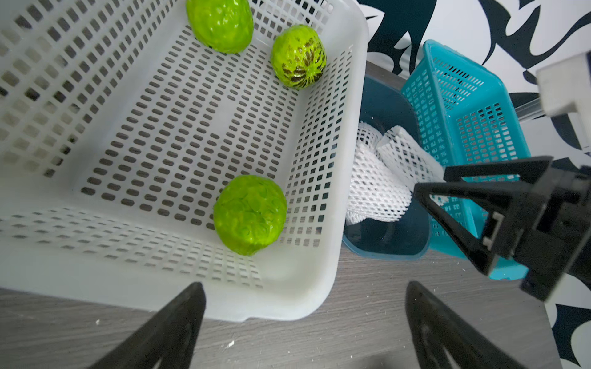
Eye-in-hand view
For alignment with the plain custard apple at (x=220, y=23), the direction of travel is left.
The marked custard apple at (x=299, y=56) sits 253mm from the gripper's fingertips.
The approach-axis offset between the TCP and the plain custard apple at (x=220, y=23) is 219mm.
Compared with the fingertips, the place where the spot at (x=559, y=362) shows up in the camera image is lower.
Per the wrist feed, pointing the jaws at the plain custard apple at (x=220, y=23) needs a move up.
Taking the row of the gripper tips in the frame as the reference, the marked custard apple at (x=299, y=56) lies above it.
